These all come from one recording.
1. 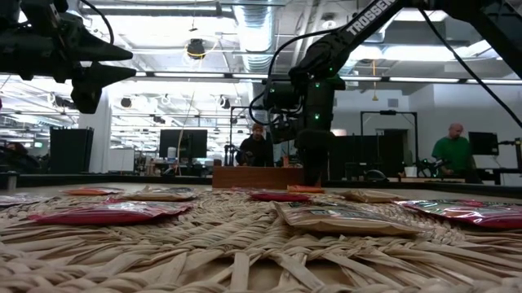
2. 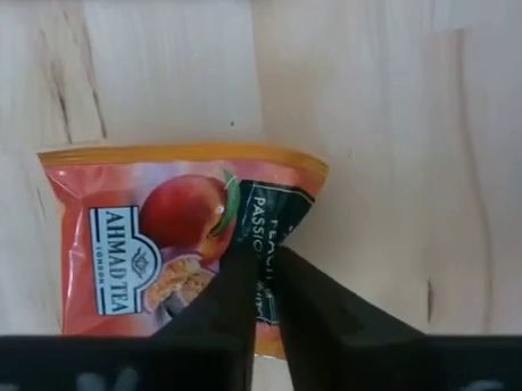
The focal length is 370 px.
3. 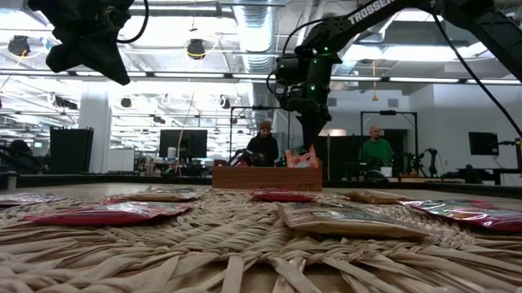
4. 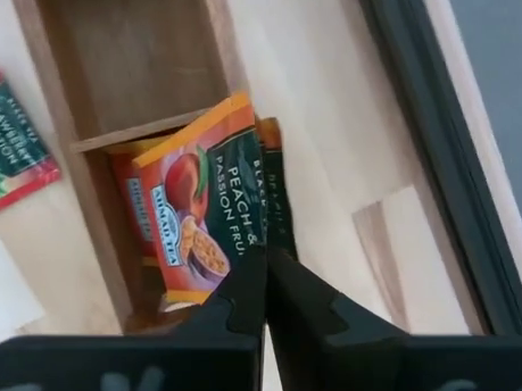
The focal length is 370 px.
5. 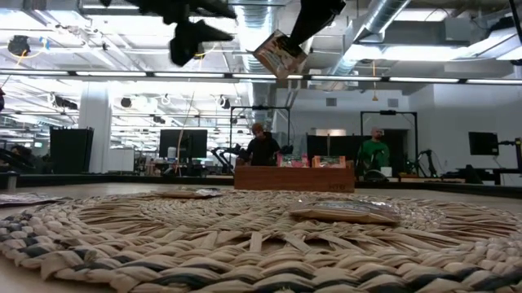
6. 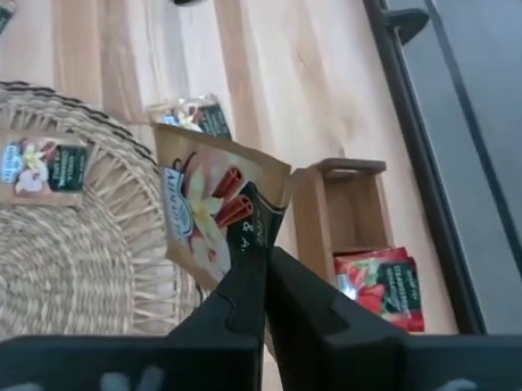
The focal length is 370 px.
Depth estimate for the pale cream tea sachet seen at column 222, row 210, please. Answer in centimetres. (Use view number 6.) About 11.8 centimetres.
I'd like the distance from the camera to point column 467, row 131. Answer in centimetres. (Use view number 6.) 183.6 centimetres or so.
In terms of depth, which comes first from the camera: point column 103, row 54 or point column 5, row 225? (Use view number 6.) Point column 5, row 225, by the look of it.
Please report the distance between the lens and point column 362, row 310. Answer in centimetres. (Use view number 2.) I'd estimate 6.8 centimetres.
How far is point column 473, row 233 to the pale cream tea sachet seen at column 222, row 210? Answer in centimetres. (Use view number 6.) Looks like 177.9 centimetres.
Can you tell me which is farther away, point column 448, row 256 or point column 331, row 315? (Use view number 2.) Point column 448, row 256 is more distant.
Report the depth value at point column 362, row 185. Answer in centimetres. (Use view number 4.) Looks like 21.2 centimetres.
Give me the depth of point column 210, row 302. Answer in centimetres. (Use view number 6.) That's 6.9 centimetres.
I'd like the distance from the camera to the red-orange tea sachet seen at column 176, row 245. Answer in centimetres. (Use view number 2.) It's about 10.5 centimetres away.
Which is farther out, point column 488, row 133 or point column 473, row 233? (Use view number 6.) Probably point column 488, row 133.
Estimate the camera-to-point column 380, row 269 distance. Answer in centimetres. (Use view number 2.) 11.4 centimetres or so.
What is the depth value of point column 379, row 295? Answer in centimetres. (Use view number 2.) The depth is 11.6 centimetres.
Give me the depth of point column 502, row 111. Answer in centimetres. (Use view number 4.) Estimated at 113.3 centimetres.
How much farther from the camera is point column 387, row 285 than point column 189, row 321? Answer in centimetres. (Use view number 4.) Approximately 16.0 centimetres.
